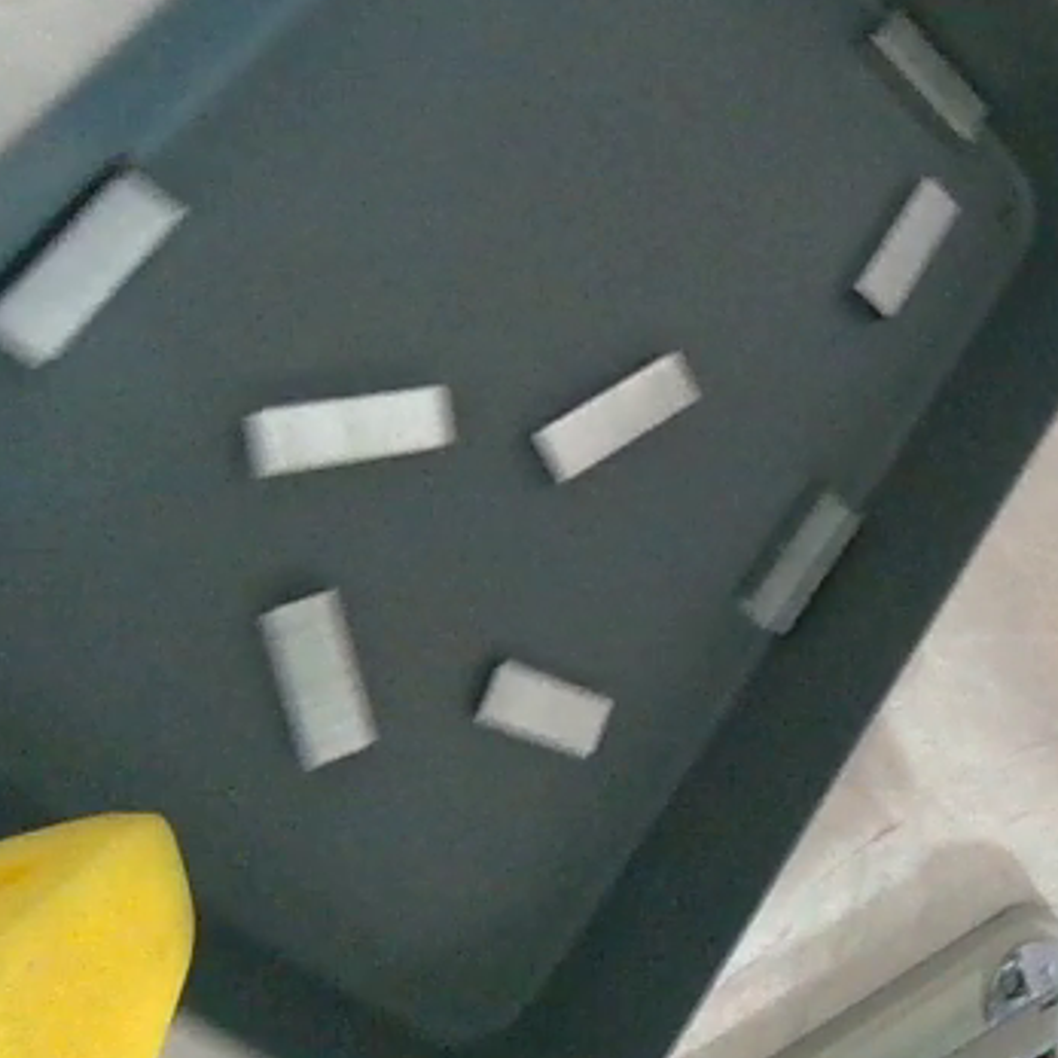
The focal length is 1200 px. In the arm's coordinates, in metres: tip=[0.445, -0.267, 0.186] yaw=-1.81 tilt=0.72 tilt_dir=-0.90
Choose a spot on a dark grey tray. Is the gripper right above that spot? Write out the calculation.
Dark grey tray: pixel (532, 114)
Going straight down, the gripper lands at: (327, 676)
Gap right in the image ≈ 0.041 m
Gap up in the image ≈ 0.118 m
Image right, in the arm's axes = (cos(yaw), sin(yaw)) = (cos(-1.81), sin(-1.81)) = (-0.237, -0.972)
Image up, in the arm's axes = (-sin(yaw), cos(yaw)) = (0.972, -0.237)
Move = gap right × image right + gap up × image up = 0.041 × (-0.237, -0.972) + 0.118 × (0.972, -0.237) = (0.105, -0.068) m
Goal = tip + move = (0.445, -0.267) + (0.105, -0.068) = (0.550, -0.335) m
Length of the move = √(0.105² + (-0.068)²) = 0.125 m
Lined up (within 0.02 m)? 0.125 ≥ 0.02, so no
